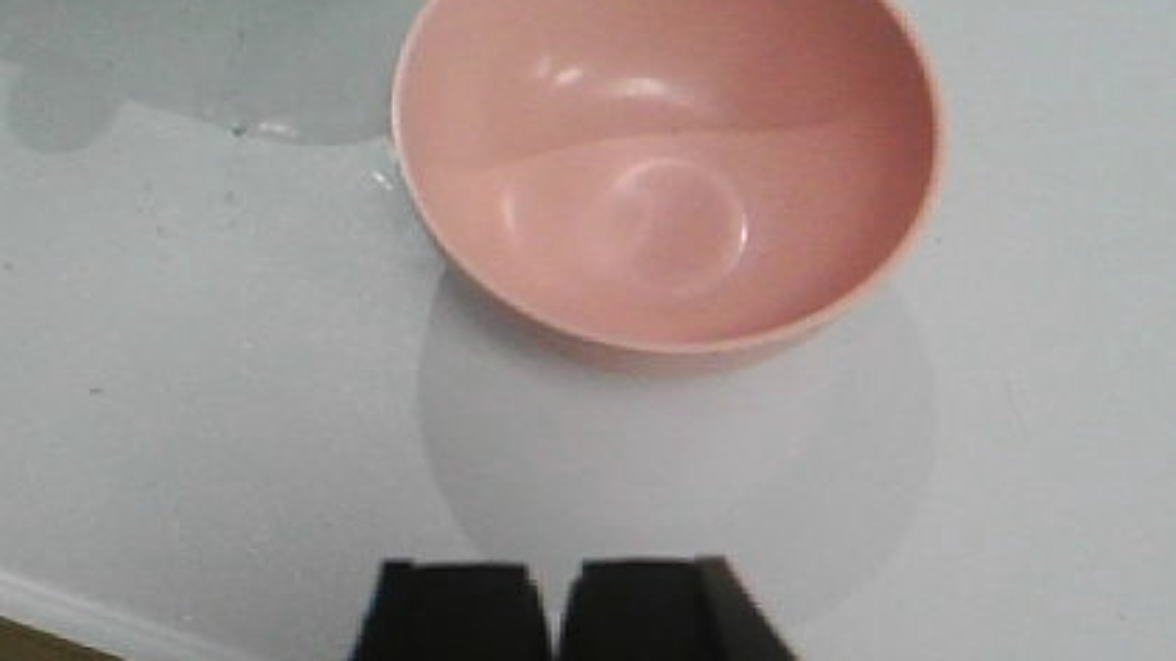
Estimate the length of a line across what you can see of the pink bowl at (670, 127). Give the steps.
Actual size ~ 13.6 cm
Edge pixels: (393, 126), (939, 126)
Apparent size = 939 - 393 = 546 px
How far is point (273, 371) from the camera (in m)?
0.365
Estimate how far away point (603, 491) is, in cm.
35.1
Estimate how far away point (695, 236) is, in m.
0.374
